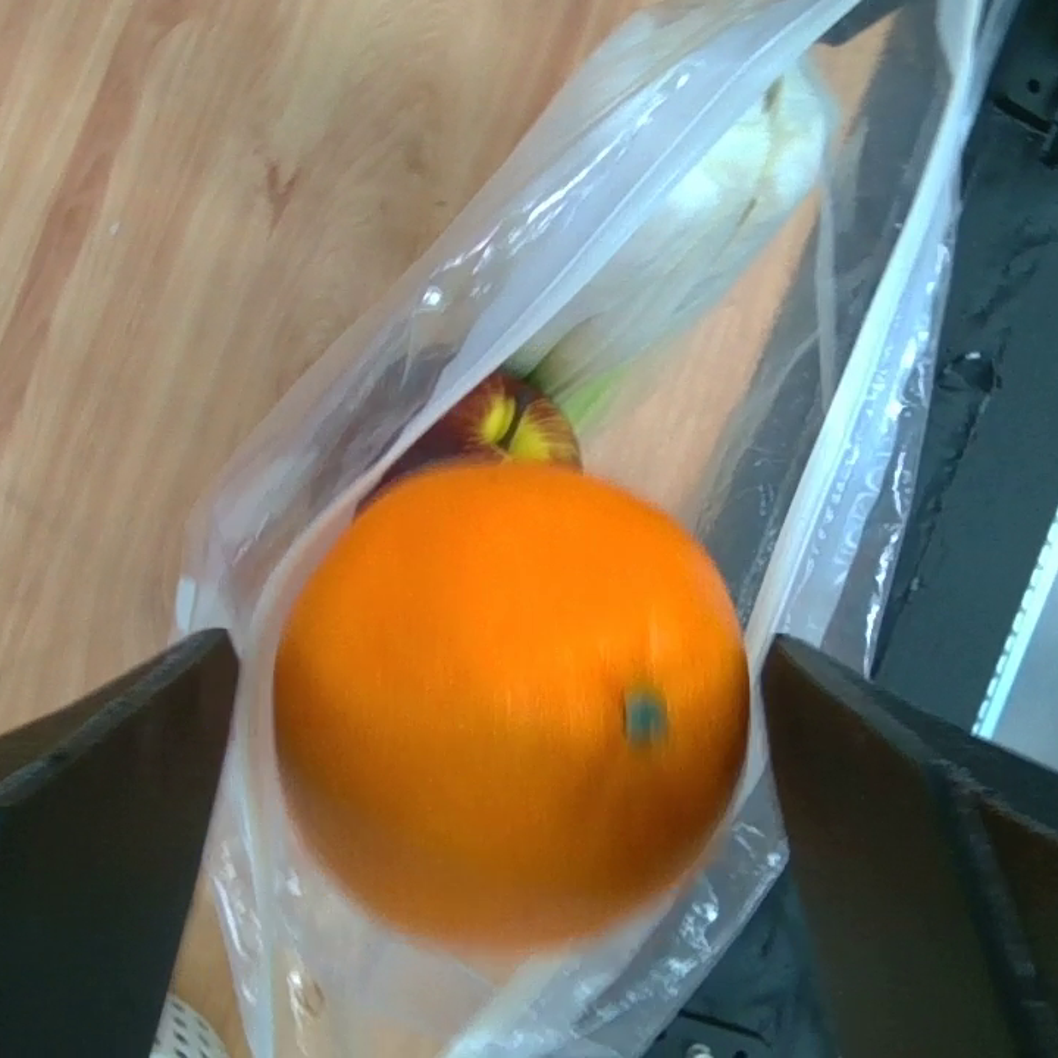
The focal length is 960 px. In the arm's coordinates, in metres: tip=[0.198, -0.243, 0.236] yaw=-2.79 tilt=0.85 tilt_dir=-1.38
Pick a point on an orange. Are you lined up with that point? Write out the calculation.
Orange: pixel (513, 694)
Spot straight below the gripper: (499, 659)
Gap right in the image ≈ -0.003 m
Gap up in the image ≈ 0.000 m
Image right, in the arm's axes = (cos(yaw), sin(yaw)) = (cos(-2.79), sin(-2.79)) = (-0.939, -0.344)
Image up, in the arm's axes = (-sin(yaw), cos(yaw)) = (0.344, -0.939)
Move = gap right × image right + gap up × image up = -0.003 × (-0.939, -0.344) + 0.000 × (0.344, -0.939) = (0.003, 0.001) m
New position = tip + move = (0.198, -0.243) + (0.003, 0.001) = (0.201, -0.242) m
Distance to move = √(0.003² + 0.001²) = 0.003 m
Lined up (within 0.02 m)? 0.003 < 0.02, so yes
